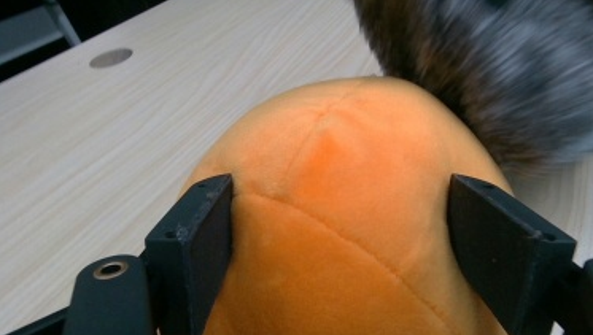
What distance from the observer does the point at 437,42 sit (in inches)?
4.96

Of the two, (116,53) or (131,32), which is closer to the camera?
(116,53)

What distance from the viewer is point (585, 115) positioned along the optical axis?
0.397 feet

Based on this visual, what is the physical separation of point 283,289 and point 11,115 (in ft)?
1.279

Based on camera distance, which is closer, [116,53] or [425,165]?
[425,165]

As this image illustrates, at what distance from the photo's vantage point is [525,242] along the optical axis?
0.064 meters

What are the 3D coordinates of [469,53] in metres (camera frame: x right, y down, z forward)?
(0.063, -0.041, 0.123)

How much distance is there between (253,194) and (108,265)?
0.038 m

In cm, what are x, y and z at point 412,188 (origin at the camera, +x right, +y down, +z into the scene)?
(3.0, 0.5, 8.9)

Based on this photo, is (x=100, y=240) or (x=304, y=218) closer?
(x=304, y=218)

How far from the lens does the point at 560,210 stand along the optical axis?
0.608 ft

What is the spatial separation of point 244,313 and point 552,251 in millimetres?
70

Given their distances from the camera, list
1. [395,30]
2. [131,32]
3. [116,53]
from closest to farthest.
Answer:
1. [395,30]
2. [116,53]
3. [131,32]

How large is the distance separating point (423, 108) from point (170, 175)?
0.196 metres

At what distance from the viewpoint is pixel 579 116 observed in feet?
0.398

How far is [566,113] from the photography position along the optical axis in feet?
0.400

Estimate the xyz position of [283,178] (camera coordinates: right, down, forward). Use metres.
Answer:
(-0.003, 0.003, 0.090)

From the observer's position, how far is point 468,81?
0.413ft

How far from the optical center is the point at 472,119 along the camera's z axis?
0.131 meters

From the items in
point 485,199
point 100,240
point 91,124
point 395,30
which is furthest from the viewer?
point 91,124

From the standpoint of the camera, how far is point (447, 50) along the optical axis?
12.6cm

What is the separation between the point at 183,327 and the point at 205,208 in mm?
24

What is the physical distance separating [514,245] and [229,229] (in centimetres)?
6.6
